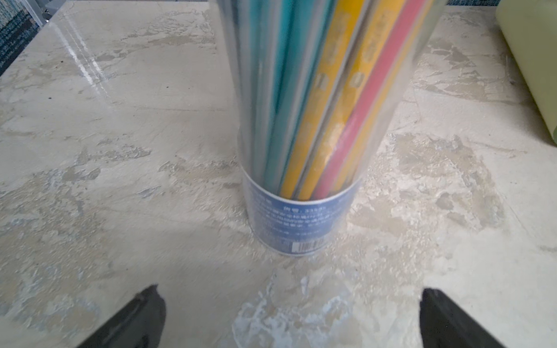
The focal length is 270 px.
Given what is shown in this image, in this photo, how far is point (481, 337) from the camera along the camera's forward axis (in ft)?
0.240

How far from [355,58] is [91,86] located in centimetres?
27.6

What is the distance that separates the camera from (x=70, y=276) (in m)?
0.168

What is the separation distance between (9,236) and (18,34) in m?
0.308

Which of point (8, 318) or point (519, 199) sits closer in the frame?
point (8, 318)

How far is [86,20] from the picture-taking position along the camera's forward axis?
31.1cm

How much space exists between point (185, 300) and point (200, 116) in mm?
135

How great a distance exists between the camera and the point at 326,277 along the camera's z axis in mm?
165

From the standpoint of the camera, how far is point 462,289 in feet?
0.528

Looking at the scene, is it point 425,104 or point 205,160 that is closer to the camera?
point 205,160

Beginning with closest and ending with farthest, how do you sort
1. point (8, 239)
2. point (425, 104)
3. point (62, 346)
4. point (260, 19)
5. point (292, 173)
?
point (260, 19) → point (292, 173) → point (62, 346) → point (8, 239) → point (425, 104)

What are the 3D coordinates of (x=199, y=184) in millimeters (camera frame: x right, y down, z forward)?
(-57, 6, 199)

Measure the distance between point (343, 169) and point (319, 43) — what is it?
50mm

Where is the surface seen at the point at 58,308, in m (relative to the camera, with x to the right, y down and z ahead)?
(-0.119, 0.068, 0.160)

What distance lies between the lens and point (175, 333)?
6.00 inches

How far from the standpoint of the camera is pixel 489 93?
0.252 m

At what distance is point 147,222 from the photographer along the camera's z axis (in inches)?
7.27
